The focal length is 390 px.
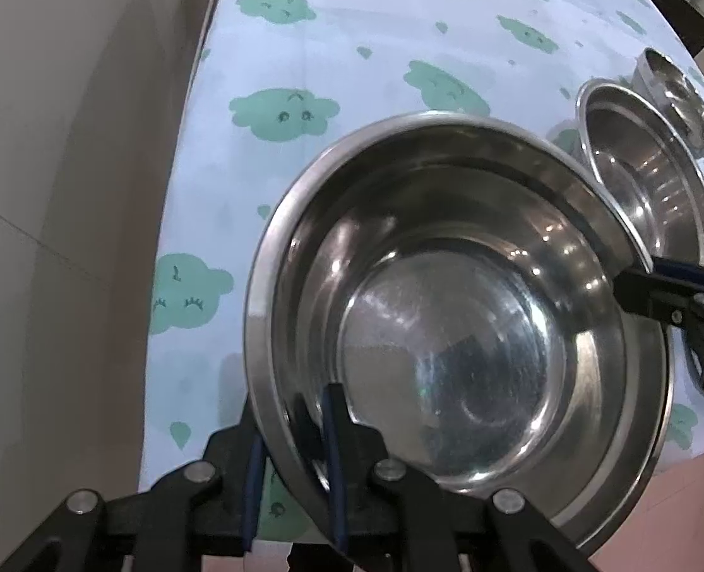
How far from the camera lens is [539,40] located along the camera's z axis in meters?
0.292

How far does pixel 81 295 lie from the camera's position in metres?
0.467

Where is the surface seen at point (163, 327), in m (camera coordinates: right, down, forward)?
(-0.097, 0.022, 0.183)

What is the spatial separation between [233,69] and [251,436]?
240 millimetres

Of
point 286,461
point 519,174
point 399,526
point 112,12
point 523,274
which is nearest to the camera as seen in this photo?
point 399,526

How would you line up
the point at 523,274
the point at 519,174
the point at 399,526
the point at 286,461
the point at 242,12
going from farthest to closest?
the point at 242,12, the point at 523,274, the point at 519,174, the point at 286,461, the point at 399,526

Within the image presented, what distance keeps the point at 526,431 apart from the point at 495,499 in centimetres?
11.3

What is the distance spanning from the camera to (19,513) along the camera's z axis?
0.263 meters

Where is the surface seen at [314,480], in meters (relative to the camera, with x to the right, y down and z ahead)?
(-0.009, 0.053, 0.096)

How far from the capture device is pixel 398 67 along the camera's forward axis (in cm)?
24.9

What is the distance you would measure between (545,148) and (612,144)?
0.592 ft

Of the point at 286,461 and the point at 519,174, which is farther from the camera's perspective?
the point at 519,174

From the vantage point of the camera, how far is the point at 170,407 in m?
0.173

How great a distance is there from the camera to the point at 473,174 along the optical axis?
162 mm

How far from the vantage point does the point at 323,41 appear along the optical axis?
0.245 m

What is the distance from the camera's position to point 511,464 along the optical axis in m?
0.158

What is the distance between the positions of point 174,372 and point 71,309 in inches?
15.76

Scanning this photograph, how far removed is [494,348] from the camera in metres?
0.177

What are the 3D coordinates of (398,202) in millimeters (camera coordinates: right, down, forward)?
(20, -35, 161)

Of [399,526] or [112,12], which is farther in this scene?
[112,12]

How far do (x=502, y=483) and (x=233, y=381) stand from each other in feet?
0.456

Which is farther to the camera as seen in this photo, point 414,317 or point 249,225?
point 249,225

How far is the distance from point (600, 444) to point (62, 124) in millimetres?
623
